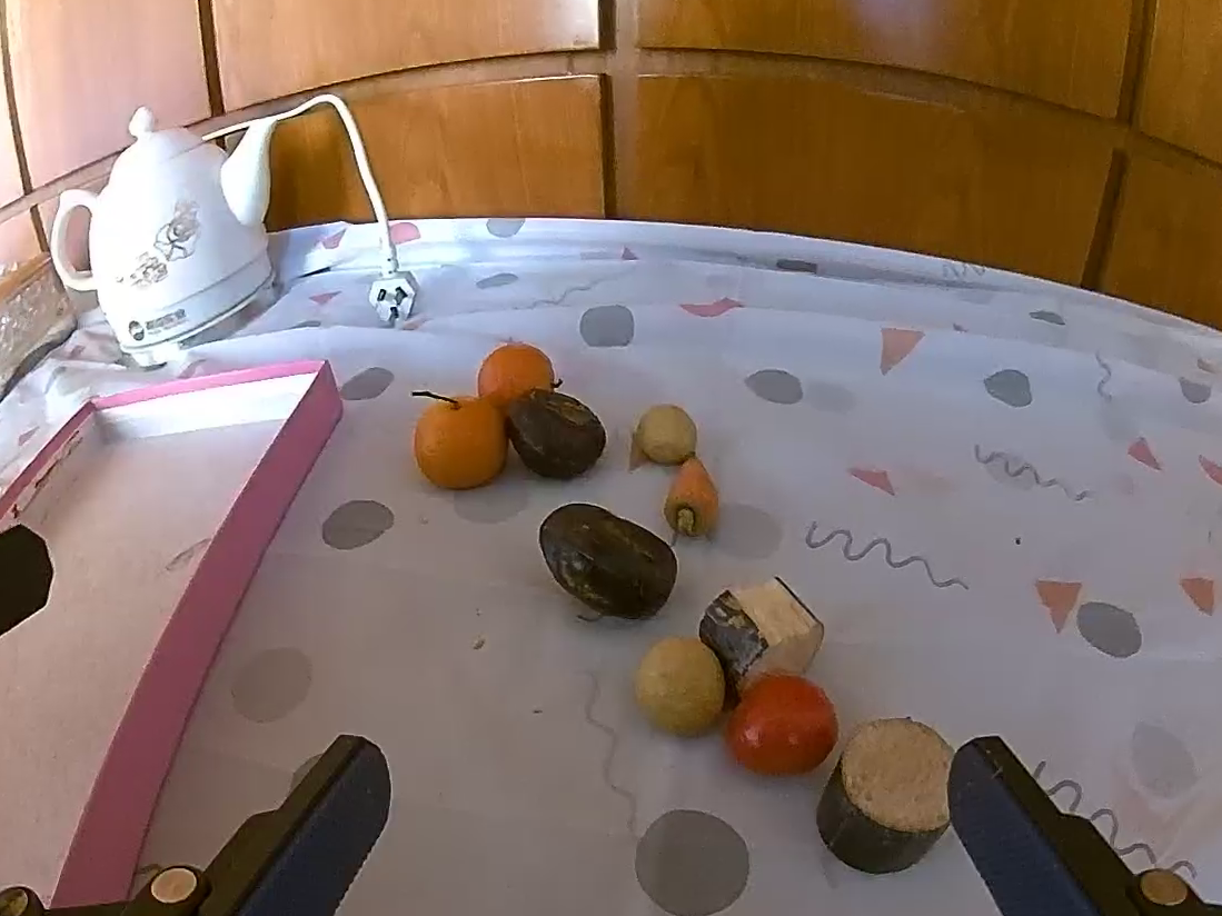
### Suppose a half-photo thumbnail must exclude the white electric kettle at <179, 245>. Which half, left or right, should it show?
right

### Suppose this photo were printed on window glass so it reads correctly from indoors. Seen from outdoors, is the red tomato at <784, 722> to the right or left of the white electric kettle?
left

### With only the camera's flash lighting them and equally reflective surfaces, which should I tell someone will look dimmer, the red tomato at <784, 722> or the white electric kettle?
the white electric kettle

